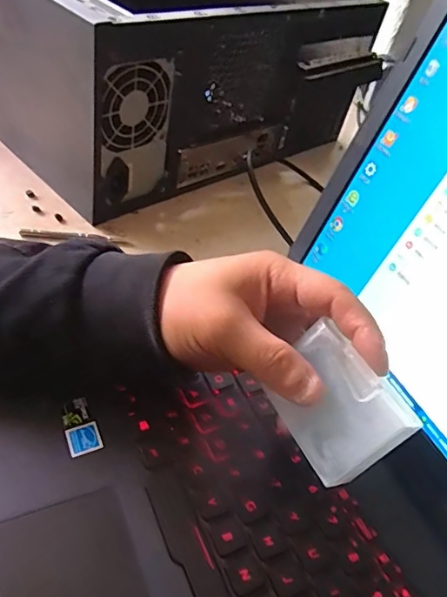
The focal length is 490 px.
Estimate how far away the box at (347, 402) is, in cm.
23.9
